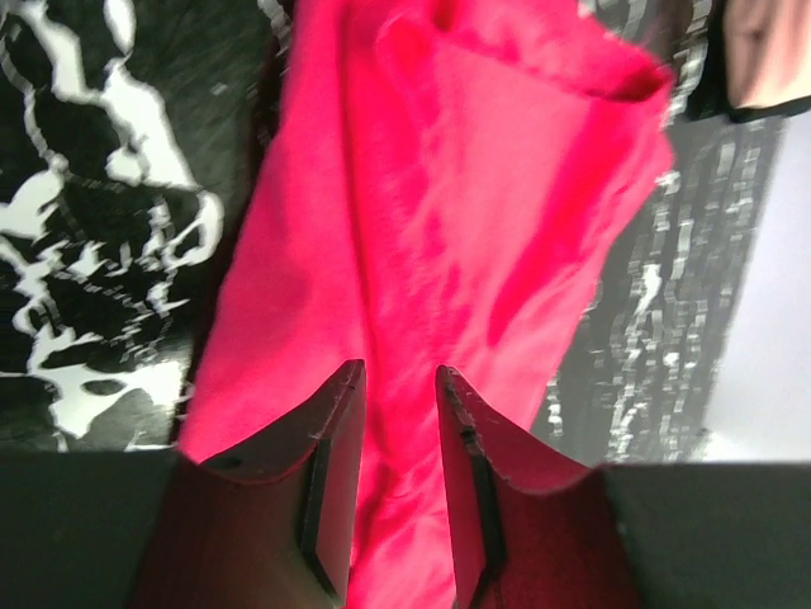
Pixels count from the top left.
Input: Would the gripper still be short of the crimson cloth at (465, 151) after advancing 0.1 meters in the direction it points?
Output: nope
Input: Exercise: find the lateral displacement from the fingertips to the crimson cloth. Use m.
Output: 0.022 right
